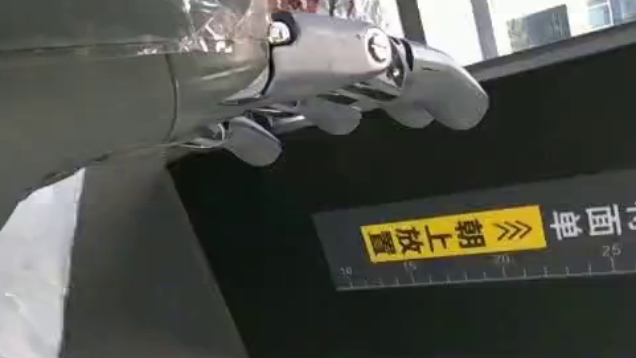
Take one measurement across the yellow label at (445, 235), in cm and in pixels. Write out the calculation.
True span ≈ 8.4 cm
Opposite edges: (365, 244), (543, 226)
Apparent span = sqrt((543 - 365)^2 + (244 - 226)^2) = 179 px
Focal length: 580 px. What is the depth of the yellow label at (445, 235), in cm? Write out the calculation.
Depth = focal length * true span / apparent span = 580 * 8.4 / 179 = 27.2 cm
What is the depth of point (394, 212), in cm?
27.2
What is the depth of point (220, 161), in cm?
30.8
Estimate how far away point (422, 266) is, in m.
0.277
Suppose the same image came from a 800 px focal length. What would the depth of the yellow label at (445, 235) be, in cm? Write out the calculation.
Depth = focal length * true span / apparent span = 800 * 8.4 / 179 = 37.5 cm
